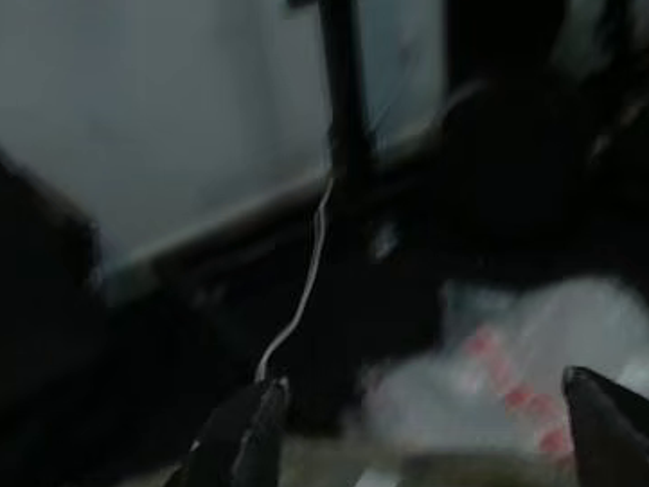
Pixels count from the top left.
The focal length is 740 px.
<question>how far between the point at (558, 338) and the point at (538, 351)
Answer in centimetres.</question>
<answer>Measured point to point, the point at (558, 338) and the point at (538, 351) are 2.8cm apart.</answer>
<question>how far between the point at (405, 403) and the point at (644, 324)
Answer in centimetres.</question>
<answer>Measured point to point, the point at (405, 403) and the point at (644, 324) are 31.0cm apart.</answer>
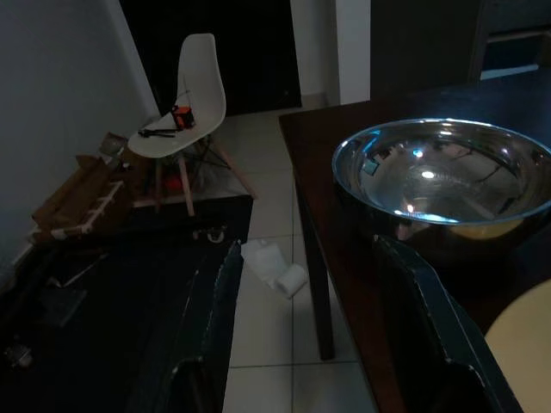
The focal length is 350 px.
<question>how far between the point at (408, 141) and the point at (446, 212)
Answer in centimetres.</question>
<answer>Measured point to point, the point at (408, 141) and the point at (446, 212) are 8.8cm apart.</answer>
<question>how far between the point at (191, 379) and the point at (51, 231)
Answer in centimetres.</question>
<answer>Measured point to point, the point at (191, 379) and the point at (51, 231) are 148.1cm apart.</answer>
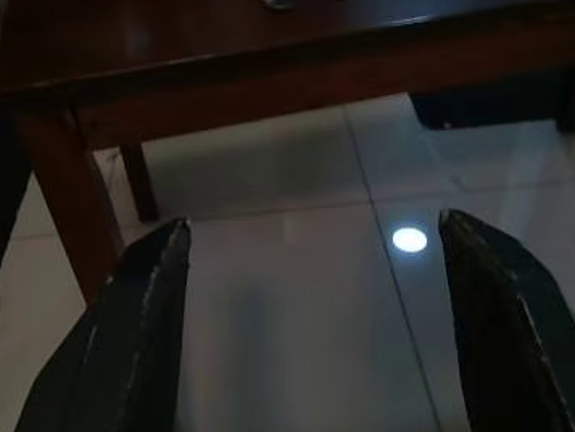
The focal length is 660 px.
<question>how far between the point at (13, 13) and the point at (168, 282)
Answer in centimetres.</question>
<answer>Measured point to point, the point at (13, 13) and the point at (168, 282) are 49.8cm apart.</answer>
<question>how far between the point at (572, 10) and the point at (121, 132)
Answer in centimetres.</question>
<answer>Measured point to point, the point at (572, 10) and the point at (121, 132) are 33.6cm apart.</answer>
